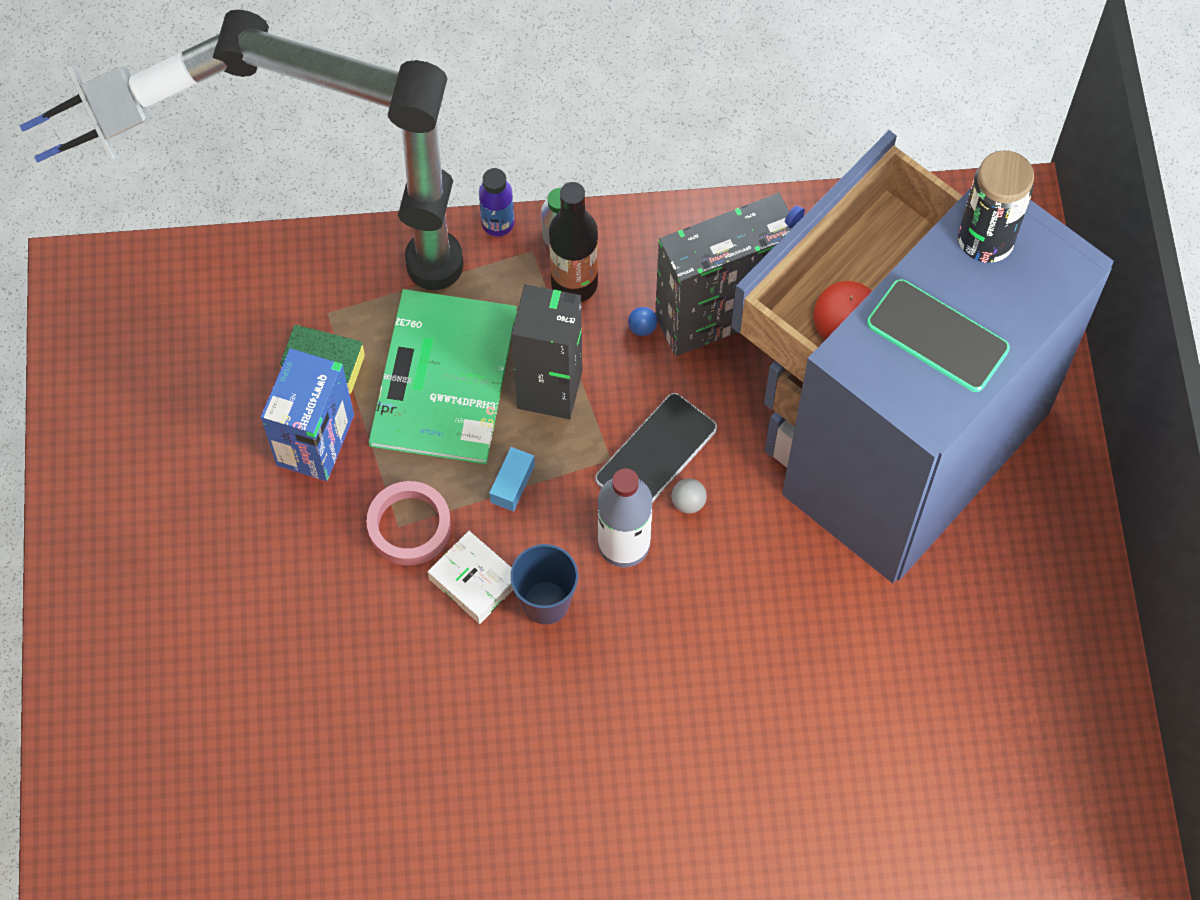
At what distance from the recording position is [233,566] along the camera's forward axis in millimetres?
2845

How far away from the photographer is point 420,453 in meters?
2.903

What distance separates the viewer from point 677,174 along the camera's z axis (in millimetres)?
4122

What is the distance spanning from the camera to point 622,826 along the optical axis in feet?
8.913

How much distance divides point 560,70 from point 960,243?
176.2 centimetres

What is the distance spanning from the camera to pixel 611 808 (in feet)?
8.941

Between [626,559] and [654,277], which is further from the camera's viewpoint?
[654,277]

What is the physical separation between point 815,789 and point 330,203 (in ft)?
5.754

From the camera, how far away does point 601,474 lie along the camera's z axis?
288.4cm

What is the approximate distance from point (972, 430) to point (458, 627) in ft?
2.230

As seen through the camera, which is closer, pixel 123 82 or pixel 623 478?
pixel 623 478

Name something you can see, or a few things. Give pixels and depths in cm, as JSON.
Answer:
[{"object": "box", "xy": [473, 577], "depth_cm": 280.9}]

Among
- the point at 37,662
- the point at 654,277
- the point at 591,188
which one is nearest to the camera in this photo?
the point at 37,662

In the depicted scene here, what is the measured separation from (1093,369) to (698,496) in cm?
53.7

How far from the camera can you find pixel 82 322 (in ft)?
9.765

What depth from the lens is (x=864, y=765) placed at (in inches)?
108.10

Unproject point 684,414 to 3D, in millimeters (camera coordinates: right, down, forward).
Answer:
(105, -44, 2916)

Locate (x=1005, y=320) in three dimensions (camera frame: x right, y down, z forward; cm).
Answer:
(44.1, -14.1, 254.4)
